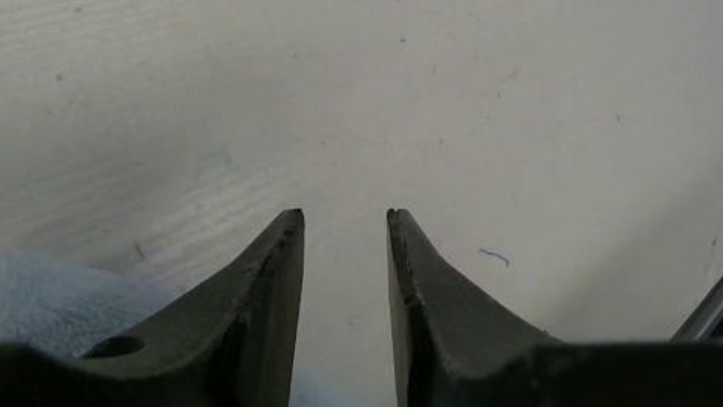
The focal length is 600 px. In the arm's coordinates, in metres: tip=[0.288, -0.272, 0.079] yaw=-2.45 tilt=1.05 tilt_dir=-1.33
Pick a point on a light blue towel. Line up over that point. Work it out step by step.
Light blue towel: at (48, 304)
Where the gripper would land: (228, 198)
Error right in the image ≈ -0.056 m
Error up in the image ≈ -0.027 m
Image right, in the arm's axes = (cos(yaw), sin(yaw)) = (cos(-2.45), sin(-2.45)) = (-0.770, -0.638)
Image up, in the arm's axes = (-sin(yaw), cos(yaw)) = (0.638, -0.770)
Move = error right × image right + error up × image up = -0.056 × (-0.770, -0.638) + (-0.027) × (0.638, -0.770) = (0.026, 0.057) m
Target = tip + move = (0.288, -0.272) + (0.026, 0.057) = (0.314, -0.215) m
Distance to move = √(0.026² + 0.057²) = 0.063 m
Lined up before the move (within 0.02 m)? 0.063 ≥ 0.02, so no
